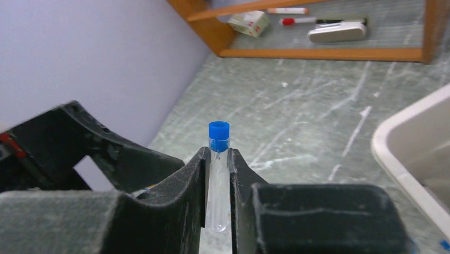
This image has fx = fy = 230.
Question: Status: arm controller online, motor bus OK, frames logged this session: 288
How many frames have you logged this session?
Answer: 288 frames

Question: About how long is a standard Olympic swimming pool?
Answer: 50 metres

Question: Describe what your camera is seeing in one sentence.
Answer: A black gripper is around a slim, pale bottle-like object with a blue top, above a grey marbled surface with a white container on the right and a wooden-edged shelf holding a few items at the back.

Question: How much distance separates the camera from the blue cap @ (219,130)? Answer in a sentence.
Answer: Measured from the camera, the blue cap @ (219,130) is 5.4 inches away.

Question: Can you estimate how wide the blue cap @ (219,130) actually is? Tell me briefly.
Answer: The blue cap @ (219,130) is roughly 0.5 inches across.

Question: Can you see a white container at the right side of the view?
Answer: Yes, part of a white container is visible on the right.

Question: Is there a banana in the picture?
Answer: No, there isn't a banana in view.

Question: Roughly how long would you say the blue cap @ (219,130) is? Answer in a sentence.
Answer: The physical length of the blue cap @ (219,130) comes to roughly 0.8 inches.

